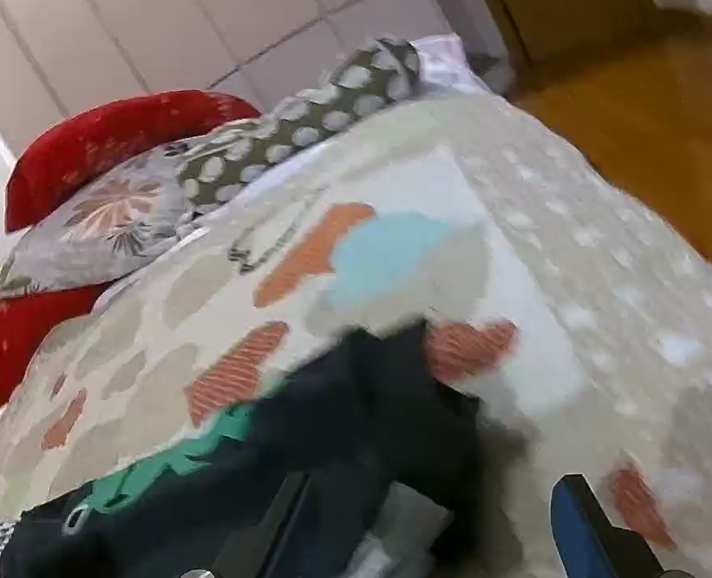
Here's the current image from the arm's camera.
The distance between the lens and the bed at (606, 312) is 0.195 meters.
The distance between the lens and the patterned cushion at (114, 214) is 0.811 meters.
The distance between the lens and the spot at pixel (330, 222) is 0.412 meters.
